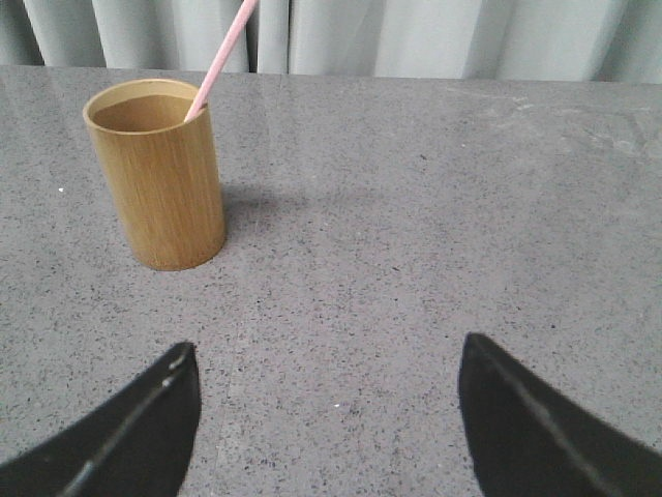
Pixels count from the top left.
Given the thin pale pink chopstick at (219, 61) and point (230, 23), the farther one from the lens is point (230, 23).
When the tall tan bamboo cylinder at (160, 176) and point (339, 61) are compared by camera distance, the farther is point (339, 61).
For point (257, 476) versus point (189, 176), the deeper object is point (189, 176).
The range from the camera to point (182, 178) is 357 millimetres.
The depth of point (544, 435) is 75 millimetres.
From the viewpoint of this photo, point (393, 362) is 356 millimetres away.
